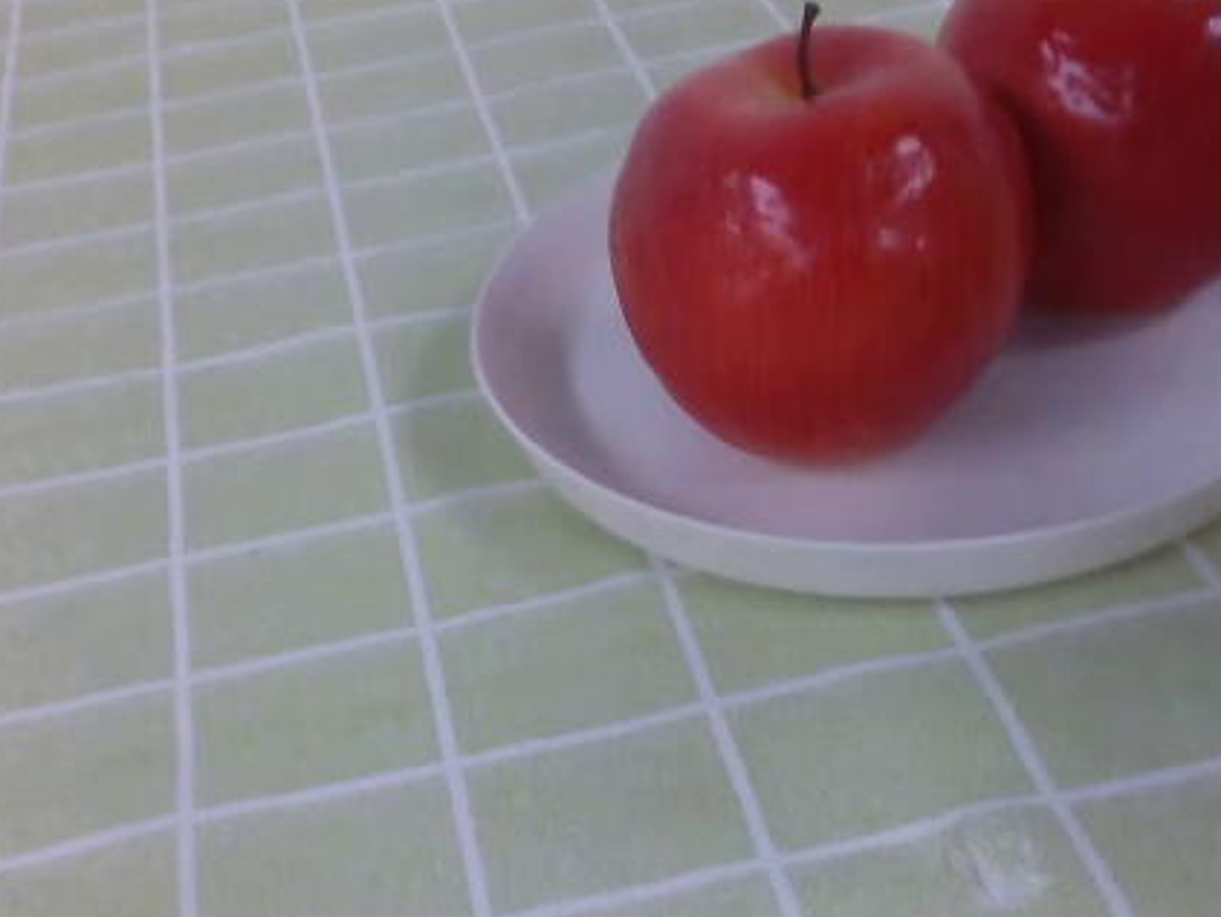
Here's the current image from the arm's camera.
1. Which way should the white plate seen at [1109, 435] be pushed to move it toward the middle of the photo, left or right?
left
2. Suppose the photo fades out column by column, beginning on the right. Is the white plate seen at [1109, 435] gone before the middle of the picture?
yes
